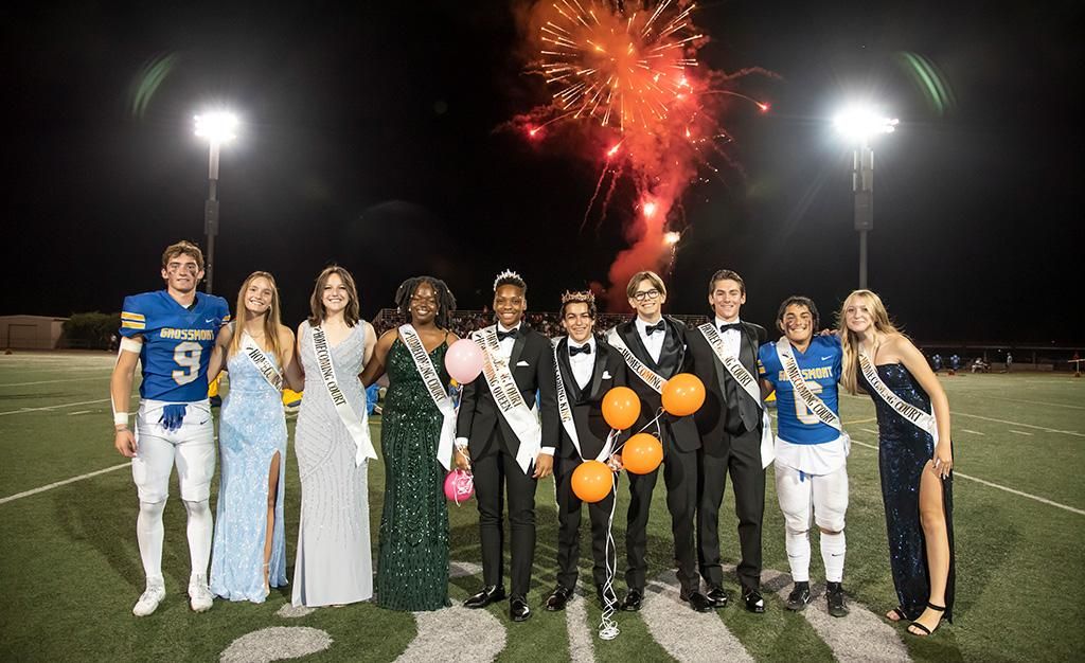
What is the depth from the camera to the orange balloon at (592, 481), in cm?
392.8
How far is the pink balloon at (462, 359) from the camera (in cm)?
403.5
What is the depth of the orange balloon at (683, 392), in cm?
394.3
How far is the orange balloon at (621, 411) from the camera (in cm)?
396.9
